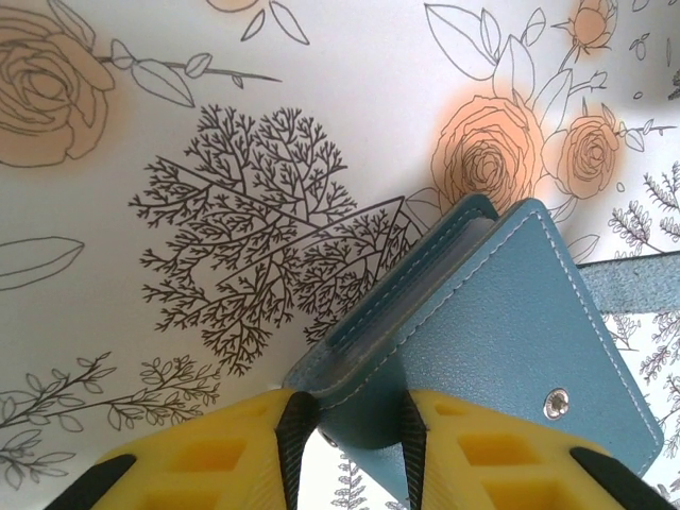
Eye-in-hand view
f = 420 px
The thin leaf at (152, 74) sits eight centimetres from the gripper's fingertips.
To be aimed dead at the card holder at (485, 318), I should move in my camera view up.
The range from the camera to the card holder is ten centimetres.
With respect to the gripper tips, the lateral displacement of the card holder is three centimetres right.
